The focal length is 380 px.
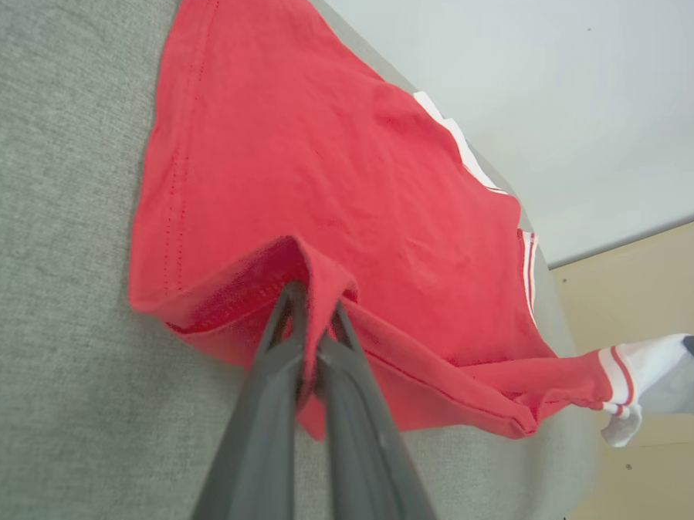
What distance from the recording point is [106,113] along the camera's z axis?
0.421 feet

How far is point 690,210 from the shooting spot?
1173 millimetres

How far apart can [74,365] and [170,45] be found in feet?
0.471

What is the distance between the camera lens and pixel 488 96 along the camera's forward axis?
2.365 ft

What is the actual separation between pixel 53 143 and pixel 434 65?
64.8 cm

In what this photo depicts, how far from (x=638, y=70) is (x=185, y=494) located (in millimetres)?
932

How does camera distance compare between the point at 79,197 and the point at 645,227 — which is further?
the point at 645,227

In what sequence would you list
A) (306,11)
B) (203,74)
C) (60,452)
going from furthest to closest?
1. (306,11)
2. (203,74)
3. (60,452)

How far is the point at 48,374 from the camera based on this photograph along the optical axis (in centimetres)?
9.3

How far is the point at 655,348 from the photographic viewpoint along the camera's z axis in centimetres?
32.3

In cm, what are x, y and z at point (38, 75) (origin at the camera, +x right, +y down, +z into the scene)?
(-10.4, -6.3, 11.3)

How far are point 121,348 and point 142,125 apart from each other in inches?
3.42

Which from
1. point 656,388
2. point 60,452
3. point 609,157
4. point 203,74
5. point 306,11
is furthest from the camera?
point 609,157

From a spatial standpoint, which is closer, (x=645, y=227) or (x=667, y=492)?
(x=667, y=492)

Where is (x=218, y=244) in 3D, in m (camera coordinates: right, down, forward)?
(-0.055, -0.007, 0.153)

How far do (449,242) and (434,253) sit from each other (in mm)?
33

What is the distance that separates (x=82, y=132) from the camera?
0.391ft

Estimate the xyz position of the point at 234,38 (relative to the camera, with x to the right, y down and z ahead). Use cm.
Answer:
(-5.9, -11.8, 19.5)

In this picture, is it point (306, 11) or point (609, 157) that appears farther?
point (609, 157)

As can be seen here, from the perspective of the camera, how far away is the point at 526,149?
856mm

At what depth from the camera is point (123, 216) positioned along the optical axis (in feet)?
0.401

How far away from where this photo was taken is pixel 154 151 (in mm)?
138

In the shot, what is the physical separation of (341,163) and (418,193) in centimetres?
9.2
